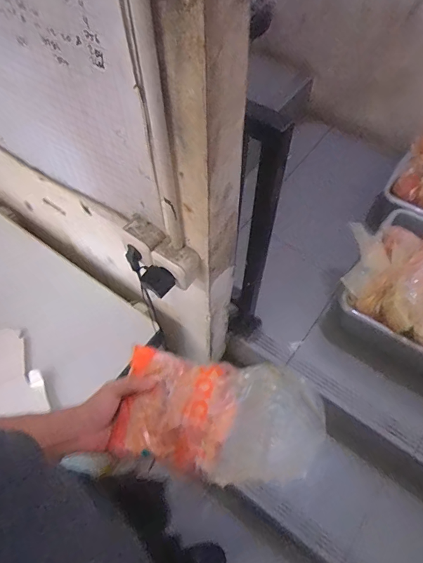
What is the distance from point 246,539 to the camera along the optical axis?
1.22 meters

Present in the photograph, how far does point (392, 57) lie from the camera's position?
56.57 inches

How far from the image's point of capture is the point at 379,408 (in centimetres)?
113.7

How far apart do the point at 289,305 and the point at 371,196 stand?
73.2cm

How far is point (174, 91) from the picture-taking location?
0.46 metres

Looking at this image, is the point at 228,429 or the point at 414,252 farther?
the point at 414,252

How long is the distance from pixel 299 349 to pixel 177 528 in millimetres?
670

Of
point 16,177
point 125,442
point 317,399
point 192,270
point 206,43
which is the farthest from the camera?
point 317,399

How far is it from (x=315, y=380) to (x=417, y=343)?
0.30 metres

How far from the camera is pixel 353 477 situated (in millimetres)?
1150

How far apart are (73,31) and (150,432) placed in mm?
517

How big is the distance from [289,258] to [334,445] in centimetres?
59.0

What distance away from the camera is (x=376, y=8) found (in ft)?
4.40

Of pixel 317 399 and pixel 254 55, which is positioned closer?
pixel 317 399

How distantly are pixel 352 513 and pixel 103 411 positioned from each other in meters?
0.94

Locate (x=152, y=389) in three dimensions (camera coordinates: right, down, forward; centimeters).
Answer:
(-8.1, 15.0, 55.0)

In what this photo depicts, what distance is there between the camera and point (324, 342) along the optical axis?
119.9 centimetres

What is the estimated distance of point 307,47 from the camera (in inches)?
58.93

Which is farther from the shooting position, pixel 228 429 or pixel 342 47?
pixel 342 47

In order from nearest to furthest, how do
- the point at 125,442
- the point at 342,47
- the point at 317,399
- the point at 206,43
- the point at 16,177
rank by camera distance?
the point at 206,43 < the point at 125,442 < the point at 16,177 < the point at 317,399 < the point at 342,47

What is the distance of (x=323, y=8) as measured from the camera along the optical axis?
138.5cm

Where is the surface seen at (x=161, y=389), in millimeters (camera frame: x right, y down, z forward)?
(-68, 149, 545)

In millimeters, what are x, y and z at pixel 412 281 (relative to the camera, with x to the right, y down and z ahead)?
(509, -1, 1006)
